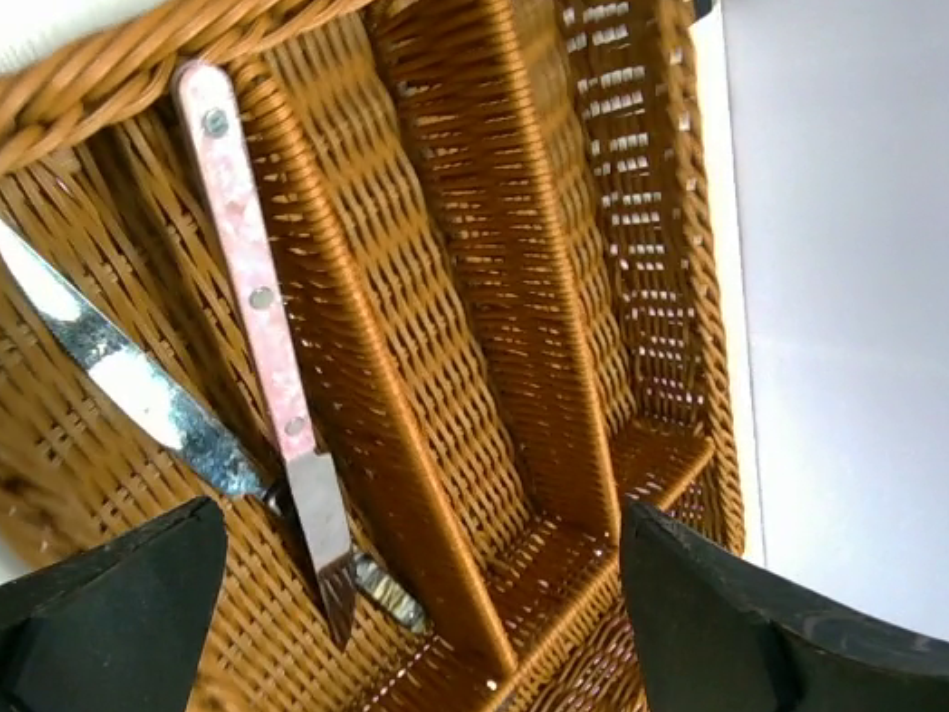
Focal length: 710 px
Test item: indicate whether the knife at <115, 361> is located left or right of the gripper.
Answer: left
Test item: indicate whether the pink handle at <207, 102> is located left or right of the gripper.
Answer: left
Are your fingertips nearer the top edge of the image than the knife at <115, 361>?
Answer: nope
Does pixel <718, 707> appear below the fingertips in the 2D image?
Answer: yep
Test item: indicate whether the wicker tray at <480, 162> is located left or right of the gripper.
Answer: right
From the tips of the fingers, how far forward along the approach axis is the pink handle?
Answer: 3.0 in
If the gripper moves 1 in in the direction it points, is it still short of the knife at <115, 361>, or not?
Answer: yep
